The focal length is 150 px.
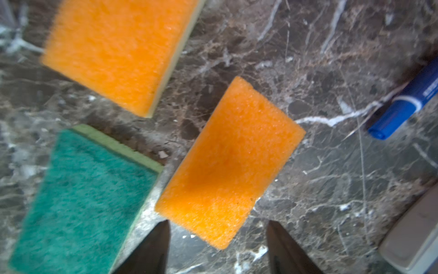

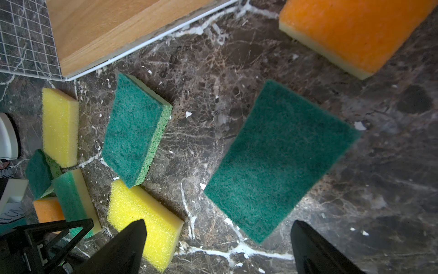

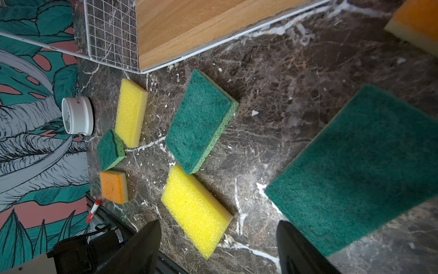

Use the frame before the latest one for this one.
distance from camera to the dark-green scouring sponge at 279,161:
12.0 cm
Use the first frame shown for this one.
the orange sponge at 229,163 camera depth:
11.4 cm
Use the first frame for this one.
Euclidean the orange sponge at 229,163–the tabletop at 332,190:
11.7 cm
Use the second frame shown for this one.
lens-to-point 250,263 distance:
16.9 cm
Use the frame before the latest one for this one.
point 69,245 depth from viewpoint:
24.2 cm
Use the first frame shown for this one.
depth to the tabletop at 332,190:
15.4 cm
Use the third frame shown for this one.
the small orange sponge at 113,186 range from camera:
38.4 cm
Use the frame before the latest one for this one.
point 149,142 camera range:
17.9 cm
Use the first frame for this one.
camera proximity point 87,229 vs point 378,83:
point 87,229
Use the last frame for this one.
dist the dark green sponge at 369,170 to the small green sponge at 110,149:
45.4 cm
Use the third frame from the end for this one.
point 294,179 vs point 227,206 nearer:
point 227,206
